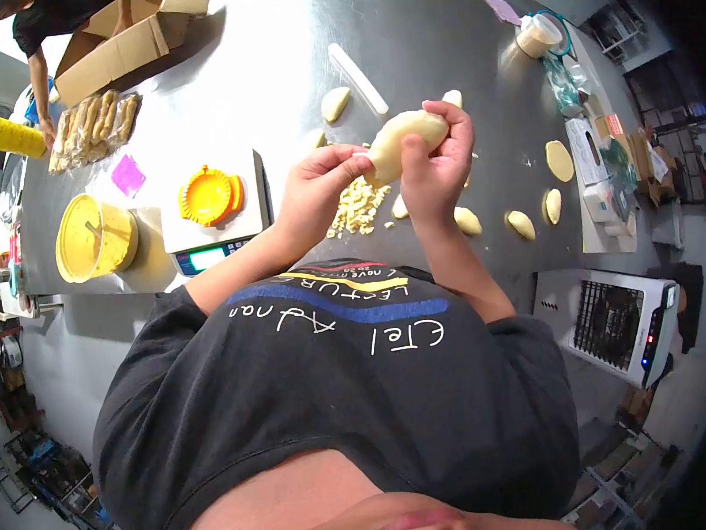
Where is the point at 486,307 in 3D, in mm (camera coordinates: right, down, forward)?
(159, 48, 288)

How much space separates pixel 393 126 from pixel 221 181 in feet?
1.136

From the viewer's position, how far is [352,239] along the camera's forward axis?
0.526 m

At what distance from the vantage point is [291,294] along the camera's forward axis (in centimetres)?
20.4

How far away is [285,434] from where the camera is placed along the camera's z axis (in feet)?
0.441

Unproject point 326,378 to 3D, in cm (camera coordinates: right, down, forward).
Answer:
(-1.6, 7.4, 16.5)

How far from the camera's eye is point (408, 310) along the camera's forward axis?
21.3 centimetres

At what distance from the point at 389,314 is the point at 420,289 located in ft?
0.133

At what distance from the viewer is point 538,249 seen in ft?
4.709

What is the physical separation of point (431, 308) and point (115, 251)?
59.2cm

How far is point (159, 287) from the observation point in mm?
566

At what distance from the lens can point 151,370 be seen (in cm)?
16.9

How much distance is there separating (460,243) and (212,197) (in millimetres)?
398

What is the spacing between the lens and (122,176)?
0.463 m

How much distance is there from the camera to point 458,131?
191 mm

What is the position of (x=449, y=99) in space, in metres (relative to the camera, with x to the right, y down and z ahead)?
(0.231, -0.376, 0.509)

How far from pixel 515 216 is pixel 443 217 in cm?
43.0
